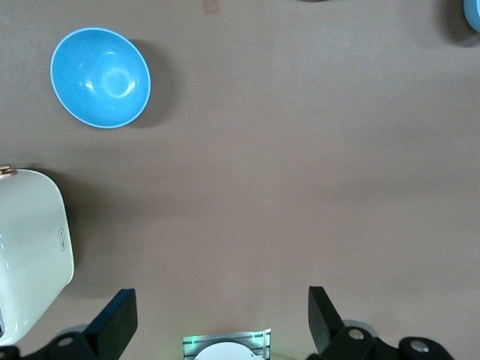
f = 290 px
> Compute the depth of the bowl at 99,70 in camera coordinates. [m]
0.445 metres.
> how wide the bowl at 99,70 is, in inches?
5.3 inches.
